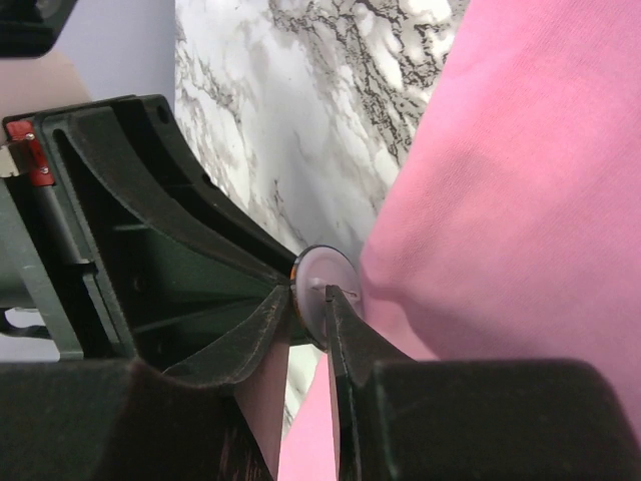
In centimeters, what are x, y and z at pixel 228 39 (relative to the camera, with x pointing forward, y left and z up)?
(26.3, 6.4, 13.7)

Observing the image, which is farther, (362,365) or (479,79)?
(479,79)

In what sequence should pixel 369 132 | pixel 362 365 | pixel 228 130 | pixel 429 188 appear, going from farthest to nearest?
pixel 228 130 → pixel 369 132 → pixel 429 188 → pixel 362 365

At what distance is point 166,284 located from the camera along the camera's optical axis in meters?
0.15

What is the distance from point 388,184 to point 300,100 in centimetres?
7.5

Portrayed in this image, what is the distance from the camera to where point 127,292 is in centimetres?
14.1

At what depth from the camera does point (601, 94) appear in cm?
8.3

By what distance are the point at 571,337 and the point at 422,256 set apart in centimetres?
5.3

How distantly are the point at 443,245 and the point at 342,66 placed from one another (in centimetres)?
8.6

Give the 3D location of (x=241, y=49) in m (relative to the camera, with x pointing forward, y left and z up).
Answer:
(0.247, 0.052, 0.122)

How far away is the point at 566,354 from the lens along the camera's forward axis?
99 millimetres

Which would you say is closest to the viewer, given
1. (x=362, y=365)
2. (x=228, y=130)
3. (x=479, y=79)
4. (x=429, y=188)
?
(x=362, y=365)

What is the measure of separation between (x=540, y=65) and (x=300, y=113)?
0.406ft

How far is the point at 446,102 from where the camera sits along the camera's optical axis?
0.385ft

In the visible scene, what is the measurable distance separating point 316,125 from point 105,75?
33.3 centimetres

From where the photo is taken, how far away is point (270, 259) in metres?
0.17

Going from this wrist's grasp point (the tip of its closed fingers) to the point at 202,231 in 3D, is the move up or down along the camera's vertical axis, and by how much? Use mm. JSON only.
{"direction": "up", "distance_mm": 24}

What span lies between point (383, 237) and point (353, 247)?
0.081 ft

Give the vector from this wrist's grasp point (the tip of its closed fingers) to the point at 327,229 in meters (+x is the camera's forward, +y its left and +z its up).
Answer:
(0.044, -0.008, 0.026)

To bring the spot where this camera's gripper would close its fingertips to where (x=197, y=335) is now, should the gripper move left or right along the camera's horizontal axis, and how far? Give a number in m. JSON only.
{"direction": "left", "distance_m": 0.045}

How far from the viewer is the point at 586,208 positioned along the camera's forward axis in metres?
0.09

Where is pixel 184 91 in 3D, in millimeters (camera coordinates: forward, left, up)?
(380, 135, 147)

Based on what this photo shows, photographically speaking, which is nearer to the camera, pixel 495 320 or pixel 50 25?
pixel 495 320

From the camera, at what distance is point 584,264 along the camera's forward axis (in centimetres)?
9.2

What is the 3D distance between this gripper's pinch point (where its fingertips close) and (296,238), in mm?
77

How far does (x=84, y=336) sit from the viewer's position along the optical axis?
0.14 m

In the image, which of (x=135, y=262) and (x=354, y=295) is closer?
(x=135, y=262)
